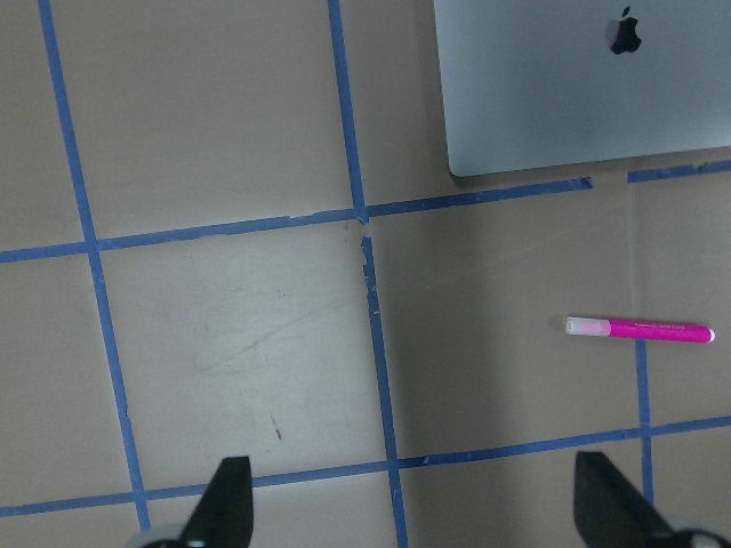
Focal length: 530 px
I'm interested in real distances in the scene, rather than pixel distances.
1. need distance the spot at (248, 71) to the spot at (651, 53)
About 0.341 m.
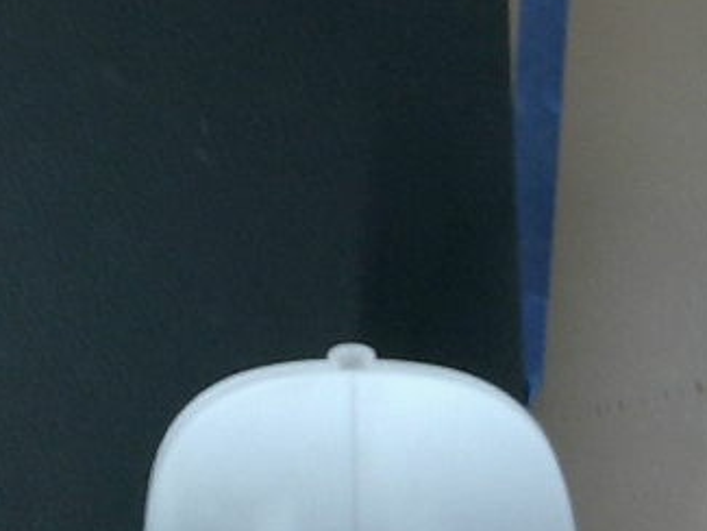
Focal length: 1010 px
2. need distance the spot at (192, 247) to the spot at (3, 312)
About 0.041 m.
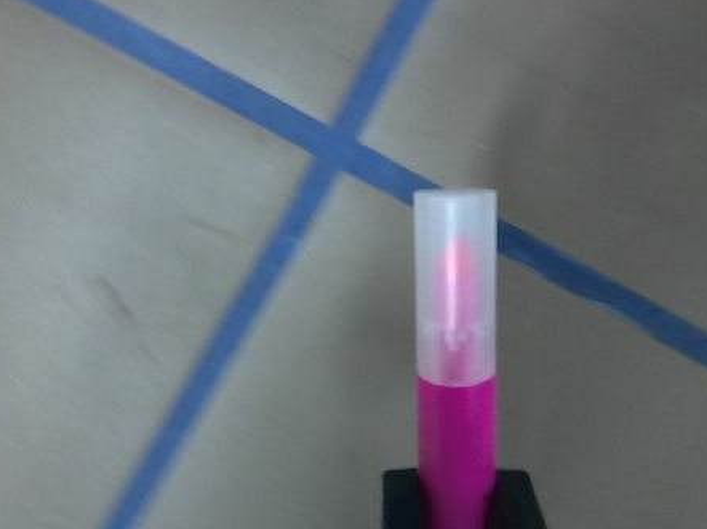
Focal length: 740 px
3. need distance the spot at (589, 416) to the spot at (98, 90)
About 0.193 m.
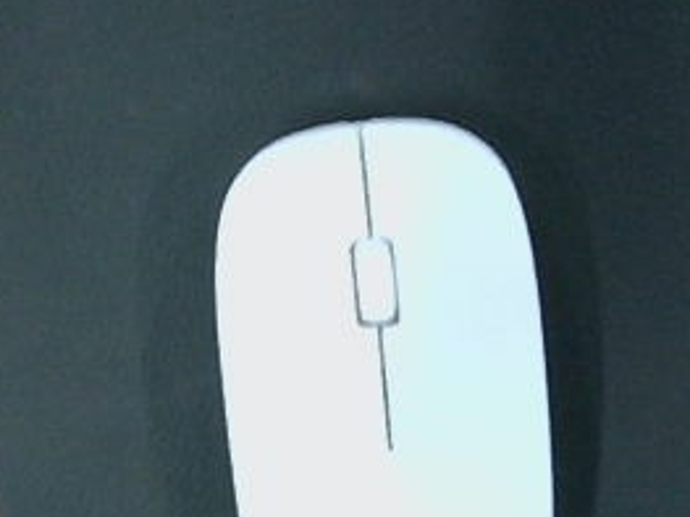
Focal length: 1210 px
4. need distance the spot at (108, 366) to the spot at (177, 80)
About 0.057 m.
